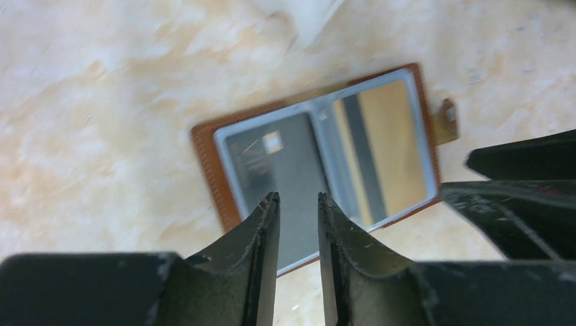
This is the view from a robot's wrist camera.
What's the distance from my viewpoint to the point at (x=455, y=281)?
A) 1.5 cm
B) 0.7 cm
C) 3.1 cm
D) 0.4 cm
Answer: C
What's the camera depth reading for the point at (x=467, y=105)?
A) 46.4 cm
B) 92.7 cm
C) 23.3 cm
Answer: C
Please verify whether the lens is less than 41 cm from the point at (x=201, y=212).
A) No
B) Yes
Answer: B
Give me the depth of the point at (x=175, y=2).
A) 30.0 cm
B) 16.6 cm
Answer: B
How far away does the point at (x=469, y=136) sit from the point where this was shot?
A) 23.7 cm
B) 37.3 cm
C) 58.7 cm
D) 92.5 cm
Answer: A
Could you estimate how far the point at (x=275, y=110) is from the camera?
A) 3.3 cm
B) 10.2 cm
C) 17.9 cm
D) 5.8 cm
Answer: C
Measure the straight-line distance from the point at (x=514, y=15) to the point at (x=175, y=2).
A) 25.1 cm
B) 12.7 cm
Answer: A
